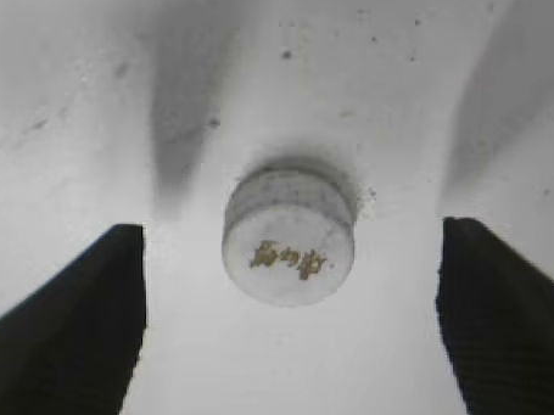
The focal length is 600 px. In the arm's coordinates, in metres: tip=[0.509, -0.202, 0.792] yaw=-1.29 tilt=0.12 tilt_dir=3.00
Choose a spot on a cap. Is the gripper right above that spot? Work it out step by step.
Cap: pixel (287, 237)
Going straight down, the gripper lands at: (295, 260)
Offset right in the image ~ -0.001 m
Offset up in the image ~ 0.006 m
Image right, in the arm's axes = (cos(yaw), sin(yaw)) = (cos(-1.29), sin(-1.29)) = (0.277, -0.961)
Image up, in the arm's axes = (-sin(yaw), cos(yaw)) = (0.961, 0.277)
Move = offset right * image right + offset up * image up = -0.001 * (0.277, -0.961) + 0.006 * (0.961, 0.277) = (0.005, 0.003) m
New position = tip + move = (0.509, -0.202) + (0.005, 0.003) = (0.514, -0.199) m
Distance to move = sqrt(0.005**2 + 0.003**2) = 0.006 m
Lined up (within 0.02 m)? 0.006 < 0.02, so yes
